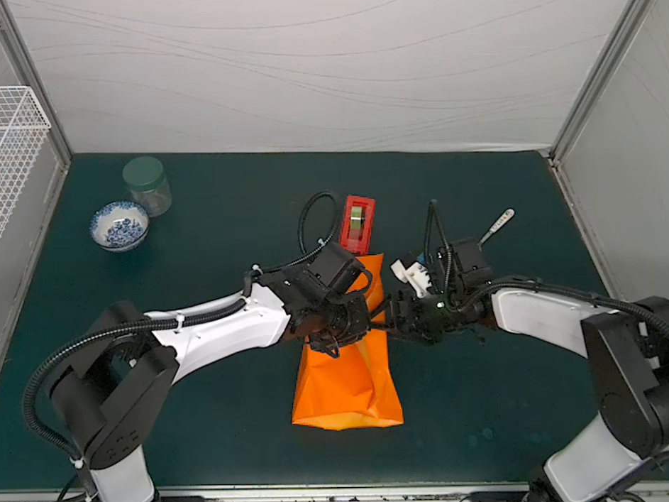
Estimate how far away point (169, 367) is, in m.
0.458
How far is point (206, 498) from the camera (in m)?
0.784
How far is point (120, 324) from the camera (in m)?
0.483
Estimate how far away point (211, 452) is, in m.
0.817
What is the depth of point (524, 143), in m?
1.277
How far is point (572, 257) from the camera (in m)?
1.077
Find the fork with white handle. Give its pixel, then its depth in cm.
(509, 213), 112.6 cm
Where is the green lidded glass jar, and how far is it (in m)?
(146, 177), 1.055 m
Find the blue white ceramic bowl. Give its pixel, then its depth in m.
(118, 226), 1.094 m
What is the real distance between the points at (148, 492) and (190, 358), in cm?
26.5
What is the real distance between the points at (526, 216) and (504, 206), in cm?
4.8
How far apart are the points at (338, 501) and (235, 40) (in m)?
0.843
